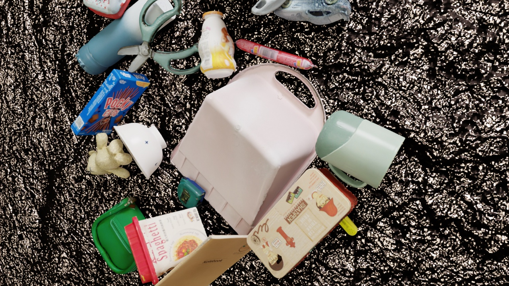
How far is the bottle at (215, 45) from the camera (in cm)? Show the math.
Edges: (212, 11), (219, 78)
Real size ≈ 11.8 cm
Size in pixels = √((219 - 212)² + (78 - 11)²) = 67 px
Focal length ≈ 360 px
Depth = focal length × real size / size in pixels = 360 × 11.8 / 67 = 63.4 cm
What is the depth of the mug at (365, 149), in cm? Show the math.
Edges: (319, 133), (388, 167)
Real size ≈ 11.6 cm
Size in pixels = √((388 - 319)² + (167 - 133)²) = 77 px
Depth = focal length × real size / size in pixels = 360 × 11.6 / 77 = 54.2 cm
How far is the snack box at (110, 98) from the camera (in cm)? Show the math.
Edges: (134, 73), (85, 135)
Real size ≈ 15.6 cm
Size in pixels = √((134 - 85)² + (135 - 73)²) = 79 px
Depth = focal length × real size / size in pixels = 360 × 15.6 / 79 = 71.1 cm
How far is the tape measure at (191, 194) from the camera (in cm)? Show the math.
Edges: (188, 177), (188, 208)
Real size ≈ 5.7 cm
Size in pixels = 208 - 177 = 31 px
Depth = focal length × real size / size in pixels = 360 × 5.7 / 31 = 66.2 cm
